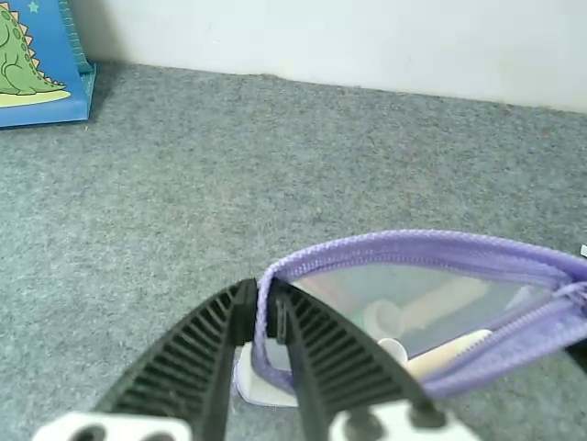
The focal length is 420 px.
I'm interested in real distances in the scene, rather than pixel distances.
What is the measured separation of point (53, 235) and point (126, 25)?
271 mm

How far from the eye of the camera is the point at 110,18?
48.6 cm

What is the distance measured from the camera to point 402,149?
0.442m

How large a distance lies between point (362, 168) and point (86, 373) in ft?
0.995

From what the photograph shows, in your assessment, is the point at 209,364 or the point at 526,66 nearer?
the point at 209,364

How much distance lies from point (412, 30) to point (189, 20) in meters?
0.250

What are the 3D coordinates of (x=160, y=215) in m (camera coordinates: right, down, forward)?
(-0.116, -0.002, 0.388)

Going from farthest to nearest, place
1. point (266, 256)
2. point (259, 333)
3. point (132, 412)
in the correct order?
point (266, 256), point (259, 333), point (132, 412)

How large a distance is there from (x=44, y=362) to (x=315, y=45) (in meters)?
0.412

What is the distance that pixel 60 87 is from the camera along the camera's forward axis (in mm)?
454

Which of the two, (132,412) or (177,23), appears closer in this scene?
(132,412)

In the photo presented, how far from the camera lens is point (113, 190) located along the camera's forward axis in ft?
1.300

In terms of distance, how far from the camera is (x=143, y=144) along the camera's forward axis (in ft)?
1.394

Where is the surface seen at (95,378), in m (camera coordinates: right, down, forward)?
(-0.139, 0.118, 0.307)

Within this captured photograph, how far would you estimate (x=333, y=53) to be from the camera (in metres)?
0.492

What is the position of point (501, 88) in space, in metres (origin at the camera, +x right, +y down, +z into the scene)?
(0.258, -0.153, 0.501)

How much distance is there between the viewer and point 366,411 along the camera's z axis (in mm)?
78

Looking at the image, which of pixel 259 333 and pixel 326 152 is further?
pixel 326 152

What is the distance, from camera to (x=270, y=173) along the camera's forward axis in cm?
41.9

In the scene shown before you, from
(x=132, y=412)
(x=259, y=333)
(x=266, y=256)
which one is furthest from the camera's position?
(x=266, y=256)

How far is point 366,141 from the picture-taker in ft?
1.463

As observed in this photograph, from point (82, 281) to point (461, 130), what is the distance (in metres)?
0.406

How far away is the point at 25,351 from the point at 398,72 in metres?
0.468
